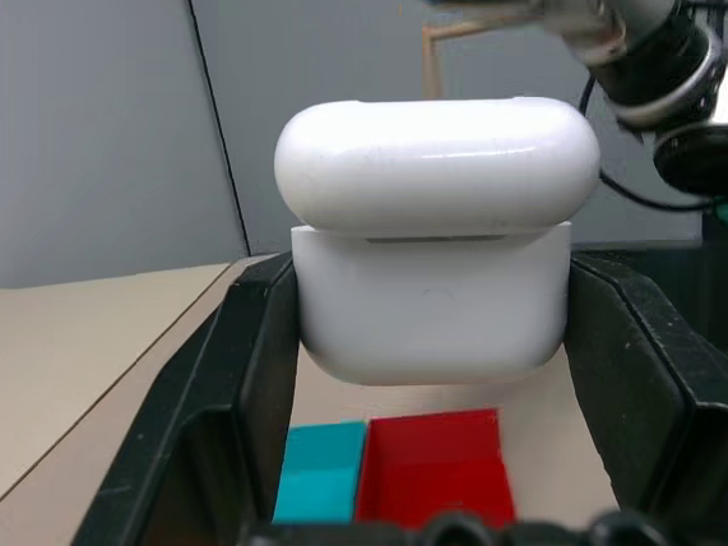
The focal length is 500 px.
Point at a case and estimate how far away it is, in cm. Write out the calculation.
Pixel: (436, 246)
Edge pixels: (435, 100), (441, 385)
Size in pixels = √((441 - 435)² + (385 - 100)²) = 285 px
Physical size ≈ 4.9 cm
Depth = focal length × physical size / size in pixels = 500 × 4.9 / 285 = 8.6 cm
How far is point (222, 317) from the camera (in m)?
0.073
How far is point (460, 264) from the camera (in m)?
0.085
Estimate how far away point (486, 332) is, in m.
0.086
